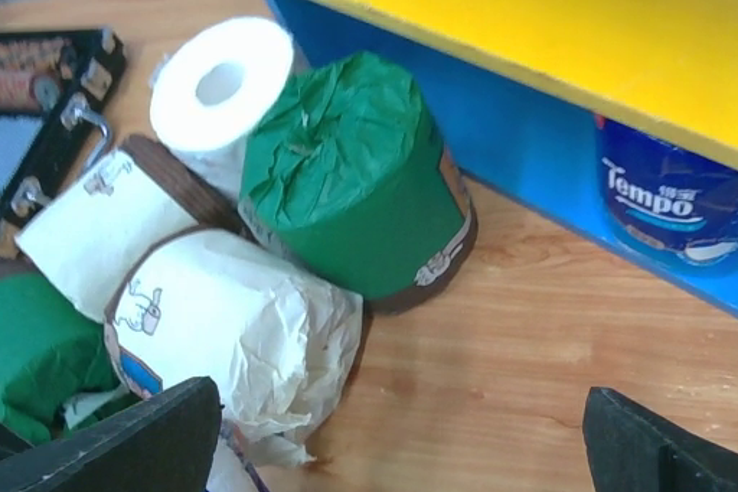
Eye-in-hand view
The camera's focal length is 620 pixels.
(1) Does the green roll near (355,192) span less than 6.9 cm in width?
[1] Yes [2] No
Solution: 2
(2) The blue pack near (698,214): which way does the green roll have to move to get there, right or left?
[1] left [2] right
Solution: 2
